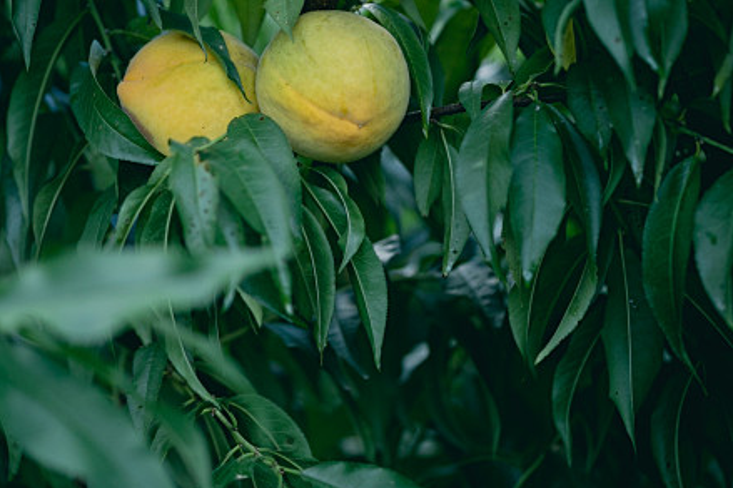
1. The green leaf @ (x=111, y=291) or the yellow peach @ (x=334, y=86): which one is farther away from the camera?
the yellow peach
2. Looking at the yellow peach @ (x=334, y=86), how wide is it? No need to be exact.
7 cm
3. Not the pixel distance, the real one: how far is the green leaf @ (x=111, y=291) from the yellow peach @ (x=334, y=86)? No need to be exact.
30 cm
